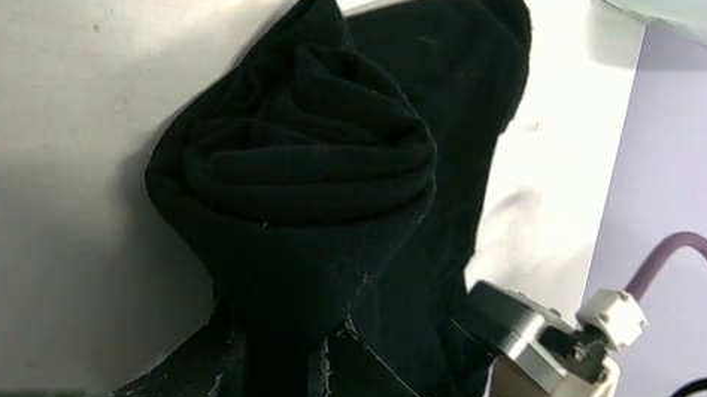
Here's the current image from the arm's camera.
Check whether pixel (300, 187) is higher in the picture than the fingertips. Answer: yes
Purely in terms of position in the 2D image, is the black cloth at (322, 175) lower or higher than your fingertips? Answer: higher
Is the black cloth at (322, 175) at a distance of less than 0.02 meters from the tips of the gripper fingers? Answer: no
